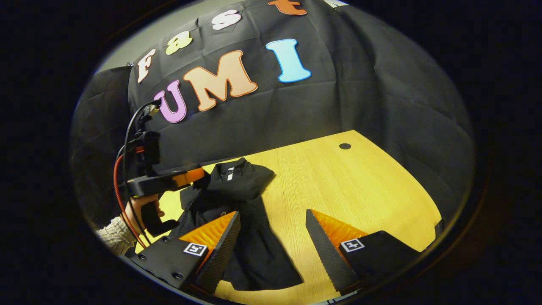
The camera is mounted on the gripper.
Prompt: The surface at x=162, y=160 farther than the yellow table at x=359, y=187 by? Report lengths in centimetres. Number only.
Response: 55.3

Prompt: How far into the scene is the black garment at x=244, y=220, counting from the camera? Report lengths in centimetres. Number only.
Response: 35.3

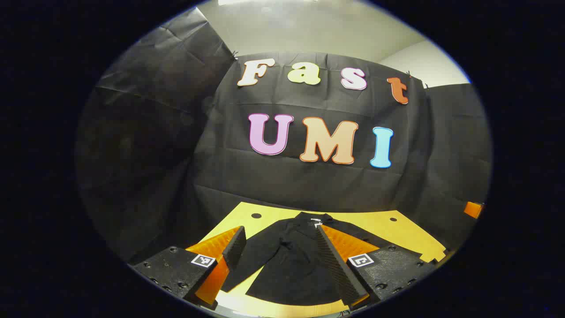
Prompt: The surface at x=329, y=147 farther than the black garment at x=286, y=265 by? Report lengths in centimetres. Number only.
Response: 46.5

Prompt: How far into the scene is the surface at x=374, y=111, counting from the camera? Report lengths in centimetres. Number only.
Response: 71.6

